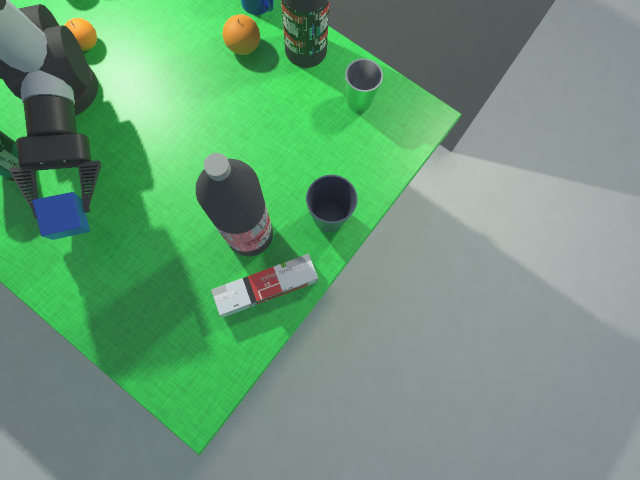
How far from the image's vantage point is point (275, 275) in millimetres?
789

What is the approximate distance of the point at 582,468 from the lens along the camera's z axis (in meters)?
1.44

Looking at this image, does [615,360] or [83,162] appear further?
[615,360]

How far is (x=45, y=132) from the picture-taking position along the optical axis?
730 mm

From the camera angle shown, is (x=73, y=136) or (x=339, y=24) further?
(x=339, y=24)

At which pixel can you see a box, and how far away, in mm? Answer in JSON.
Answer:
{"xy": [264, 285], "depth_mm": 784}

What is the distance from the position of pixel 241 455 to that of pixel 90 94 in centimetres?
112.6

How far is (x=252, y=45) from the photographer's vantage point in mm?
904

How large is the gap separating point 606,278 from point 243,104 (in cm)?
141.6

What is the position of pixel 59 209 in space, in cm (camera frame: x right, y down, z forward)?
(-41.7, -4.9, 72.5)

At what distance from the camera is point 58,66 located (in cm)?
73.4

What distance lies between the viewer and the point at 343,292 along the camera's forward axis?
5.146 ft

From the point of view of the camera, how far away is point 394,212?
1.65 metres

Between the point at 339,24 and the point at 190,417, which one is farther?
the point at 339,24

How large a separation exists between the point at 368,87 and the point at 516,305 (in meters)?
1.03

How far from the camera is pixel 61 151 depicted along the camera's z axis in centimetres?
74.1

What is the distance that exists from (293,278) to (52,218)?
1.310 ft

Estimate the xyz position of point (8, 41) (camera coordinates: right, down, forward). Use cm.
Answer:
(-45.8, -29.2, 66.5)

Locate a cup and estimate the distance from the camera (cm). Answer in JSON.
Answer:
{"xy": [362, 79], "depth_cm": 89.0}
